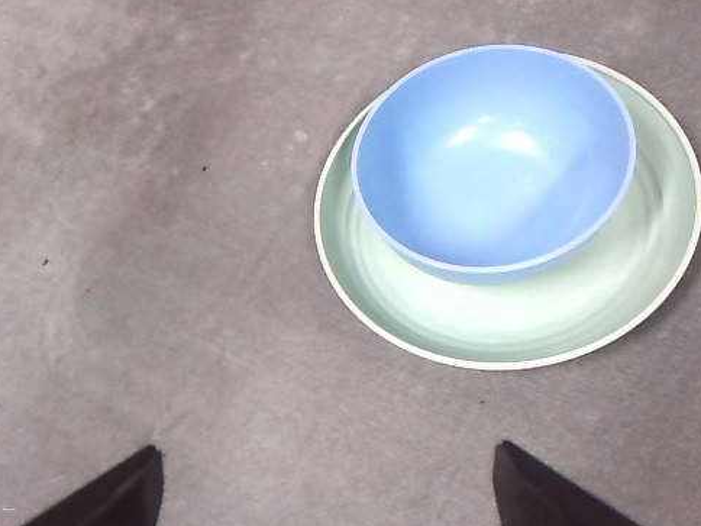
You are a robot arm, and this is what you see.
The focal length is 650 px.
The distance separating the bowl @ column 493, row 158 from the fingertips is 30.3 cm.
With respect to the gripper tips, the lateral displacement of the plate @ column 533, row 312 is 10.7 cm to the right.
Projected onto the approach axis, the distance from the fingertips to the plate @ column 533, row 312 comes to 21.1 cm.
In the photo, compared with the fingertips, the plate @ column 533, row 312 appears higher.
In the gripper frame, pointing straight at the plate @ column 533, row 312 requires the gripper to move down.
